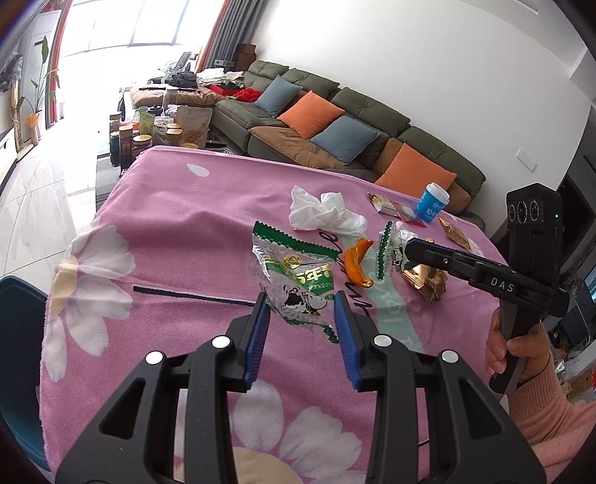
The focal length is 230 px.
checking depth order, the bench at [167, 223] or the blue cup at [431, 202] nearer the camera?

the bench

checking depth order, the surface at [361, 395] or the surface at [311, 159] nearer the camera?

the surface at [361, 395]

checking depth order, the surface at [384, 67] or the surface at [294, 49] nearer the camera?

the surface at [384, 67]

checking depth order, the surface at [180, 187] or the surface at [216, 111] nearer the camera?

the surface at [180, 187]

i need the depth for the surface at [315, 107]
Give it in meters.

1.65m

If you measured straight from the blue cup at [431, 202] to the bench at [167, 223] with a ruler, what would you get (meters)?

0.47m

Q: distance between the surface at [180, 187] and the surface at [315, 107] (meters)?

1.76m

